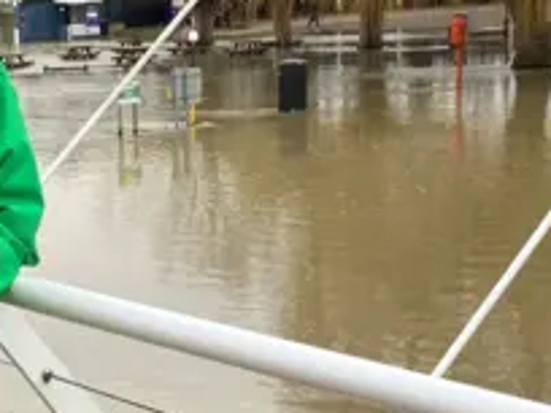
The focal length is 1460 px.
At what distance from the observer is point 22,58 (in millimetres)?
31841

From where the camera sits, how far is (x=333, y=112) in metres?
19.5

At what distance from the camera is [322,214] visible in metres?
11.8

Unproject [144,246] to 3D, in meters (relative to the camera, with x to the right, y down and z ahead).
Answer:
(-0.96, 0.30, 10.60)

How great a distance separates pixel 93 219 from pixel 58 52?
82.2 feet

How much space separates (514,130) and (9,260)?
15.5 m

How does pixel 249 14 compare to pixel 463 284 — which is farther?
pixel 249 14

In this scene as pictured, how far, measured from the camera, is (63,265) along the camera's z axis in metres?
9.83

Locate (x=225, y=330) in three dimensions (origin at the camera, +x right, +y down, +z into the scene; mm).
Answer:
(-58, 144, 1678)

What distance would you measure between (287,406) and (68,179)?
305 inches

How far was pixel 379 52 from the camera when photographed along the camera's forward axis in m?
29.8

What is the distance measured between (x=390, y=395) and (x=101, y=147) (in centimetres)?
1518

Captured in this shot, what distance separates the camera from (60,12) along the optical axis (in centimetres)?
4344

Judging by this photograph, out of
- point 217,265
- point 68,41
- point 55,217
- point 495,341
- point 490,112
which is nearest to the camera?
point 495,341

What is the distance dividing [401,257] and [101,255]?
2.11 metres

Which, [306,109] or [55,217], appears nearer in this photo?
[55,217]

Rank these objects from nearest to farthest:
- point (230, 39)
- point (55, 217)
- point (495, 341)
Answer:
point (495, 341) < point (55, 217) < point (230, 39)

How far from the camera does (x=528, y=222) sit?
11.1 m

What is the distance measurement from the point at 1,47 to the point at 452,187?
27.4 m

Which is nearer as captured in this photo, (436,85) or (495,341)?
(495,341)

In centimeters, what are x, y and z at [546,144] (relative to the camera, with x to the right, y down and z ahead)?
(286, -65, 1553)

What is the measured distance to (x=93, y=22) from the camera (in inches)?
1646

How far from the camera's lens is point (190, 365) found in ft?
23.5
